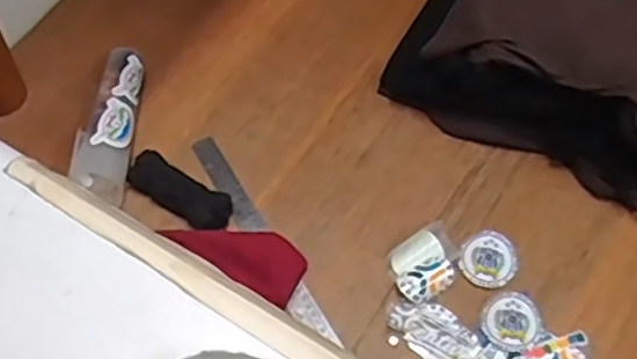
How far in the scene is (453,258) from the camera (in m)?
0.803

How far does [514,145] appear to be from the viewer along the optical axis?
87.7cm

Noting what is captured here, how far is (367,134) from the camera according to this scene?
89.1 centimetres

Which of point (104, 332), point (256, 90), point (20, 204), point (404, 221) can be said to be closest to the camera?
point (104, 332)

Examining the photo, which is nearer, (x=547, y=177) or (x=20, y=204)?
(x=20, y=204)

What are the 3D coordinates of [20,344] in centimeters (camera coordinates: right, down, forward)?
(-23.6, 13.1, 58.5)

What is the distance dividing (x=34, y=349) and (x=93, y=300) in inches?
2.26

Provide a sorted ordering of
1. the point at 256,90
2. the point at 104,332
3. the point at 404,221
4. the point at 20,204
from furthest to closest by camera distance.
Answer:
the point at 256,90 > the point at 404,221 > the point at 20,204 > the point at 104,332

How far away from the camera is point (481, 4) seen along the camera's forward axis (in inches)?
33.21

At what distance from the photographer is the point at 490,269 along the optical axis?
2.607 feet

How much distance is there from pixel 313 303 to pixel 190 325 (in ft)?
0.692

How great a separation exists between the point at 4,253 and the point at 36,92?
367 mm

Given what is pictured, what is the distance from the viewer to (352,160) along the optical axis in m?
0.877

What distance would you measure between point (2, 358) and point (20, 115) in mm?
427

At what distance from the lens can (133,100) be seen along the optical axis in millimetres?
887

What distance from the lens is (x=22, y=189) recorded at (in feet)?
2.167

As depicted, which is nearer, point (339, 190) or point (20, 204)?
point (20, 204)

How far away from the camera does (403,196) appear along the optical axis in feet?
2.794

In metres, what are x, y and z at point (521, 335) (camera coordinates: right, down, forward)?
(0.205, 0.157, 0.760)

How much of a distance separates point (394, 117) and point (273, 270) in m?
0.249

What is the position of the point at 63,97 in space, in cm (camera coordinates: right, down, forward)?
(-32.8, -10.5, 94.9)

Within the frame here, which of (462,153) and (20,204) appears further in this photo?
(462,153)

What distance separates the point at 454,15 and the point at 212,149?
0.320m
